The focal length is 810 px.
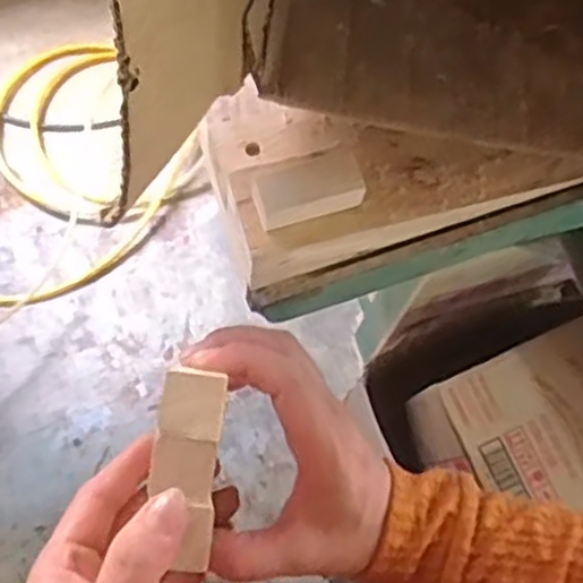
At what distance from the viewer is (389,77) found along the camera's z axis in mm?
472

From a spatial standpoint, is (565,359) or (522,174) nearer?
(522,174)

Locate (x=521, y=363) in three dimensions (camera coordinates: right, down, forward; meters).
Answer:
(0.282, 0.088, 1.000)

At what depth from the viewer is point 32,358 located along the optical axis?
1357 mm

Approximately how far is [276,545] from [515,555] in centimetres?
11.1

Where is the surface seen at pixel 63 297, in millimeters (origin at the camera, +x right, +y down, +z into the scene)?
(-391, 9, 1379)

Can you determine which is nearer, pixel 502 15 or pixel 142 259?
pixel 502 15

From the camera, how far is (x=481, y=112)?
46.5 cm

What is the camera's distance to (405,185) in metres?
0.486

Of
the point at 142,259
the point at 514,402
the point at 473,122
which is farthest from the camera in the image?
the point at 142,259

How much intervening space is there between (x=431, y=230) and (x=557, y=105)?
0.340 feet

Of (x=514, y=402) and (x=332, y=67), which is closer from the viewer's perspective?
(x=332, y=67)

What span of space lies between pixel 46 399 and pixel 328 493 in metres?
1.088

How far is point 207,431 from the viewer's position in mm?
320

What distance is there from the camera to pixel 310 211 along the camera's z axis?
45.8 centimetres

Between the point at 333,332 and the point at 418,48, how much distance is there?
0.955 metres

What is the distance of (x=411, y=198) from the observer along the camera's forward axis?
0.480 meters

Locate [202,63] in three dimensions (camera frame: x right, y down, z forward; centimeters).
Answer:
(-4.2, -10.6, 37.0)

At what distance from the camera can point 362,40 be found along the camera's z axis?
0.484 meters

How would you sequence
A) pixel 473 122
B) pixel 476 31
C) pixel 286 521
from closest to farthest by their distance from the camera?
pixel 286 521 < pixel 473 122 < pixel 476 31

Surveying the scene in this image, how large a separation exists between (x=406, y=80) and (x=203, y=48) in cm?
15.6

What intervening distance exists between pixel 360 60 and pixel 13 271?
1.080 m

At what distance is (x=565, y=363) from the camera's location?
3.317 feet
